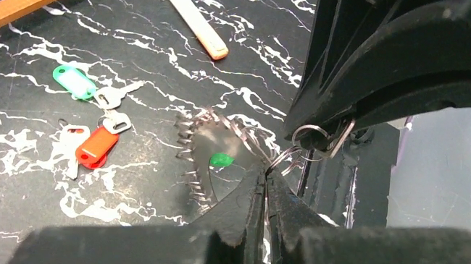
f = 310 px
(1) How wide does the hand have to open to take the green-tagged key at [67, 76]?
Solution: 24 millimeters
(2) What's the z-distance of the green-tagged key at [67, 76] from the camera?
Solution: 320 millimeters
